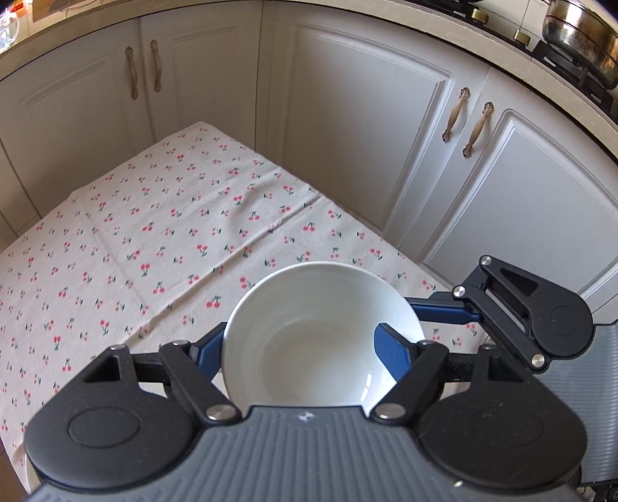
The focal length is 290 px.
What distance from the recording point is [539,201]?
1.482ft

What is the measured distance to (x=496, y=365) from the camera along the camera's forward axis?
0.252 ft

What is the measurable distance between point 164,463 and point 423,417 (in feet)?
0.190

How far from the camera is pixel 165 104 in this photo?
23.67 inches

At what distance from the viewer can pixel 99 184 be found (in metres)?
0.365

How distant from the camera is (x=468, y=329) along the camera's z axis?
29.7cm

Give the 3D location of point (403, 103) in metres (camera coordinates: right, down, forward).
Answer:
(0.222, -0.357, 0.562)

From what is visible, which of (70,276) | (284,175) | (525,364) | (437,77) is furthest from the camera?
(437,77)

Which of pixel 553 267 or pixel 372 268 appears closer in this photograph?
pixel 372 268

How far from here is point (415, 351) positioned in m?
0.101

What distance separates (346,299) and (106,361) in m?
0.123

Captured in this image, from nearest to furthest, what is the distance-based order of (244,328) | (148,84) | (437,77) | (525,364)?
(525,364) < (244,328) < (437,77) < (148,84)

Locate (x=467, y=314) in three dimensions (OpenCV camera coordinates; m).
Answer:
(0.083, 0.028, 0.130)

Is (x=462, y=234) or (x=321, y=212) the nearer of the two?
(x=321, y=212)

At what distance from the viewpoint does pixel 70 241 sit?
30.3 centimetres

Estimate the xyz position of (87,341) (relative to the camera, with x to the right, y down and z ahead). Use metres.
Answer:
(-0.238, 0.090, 0.238)

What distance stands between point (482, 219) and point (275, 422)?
27.20 inches

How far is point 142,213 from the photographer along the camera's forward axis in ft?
1.127

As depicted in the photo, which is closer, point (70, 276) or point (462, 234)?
point (70, 276)

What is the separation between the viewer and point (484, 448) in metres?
0.042

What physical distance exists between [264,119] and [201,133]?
0.501 meters

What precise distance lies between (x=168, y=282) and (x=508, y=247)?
70.1 centimetres

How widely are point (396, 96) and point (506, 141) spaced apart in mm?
267
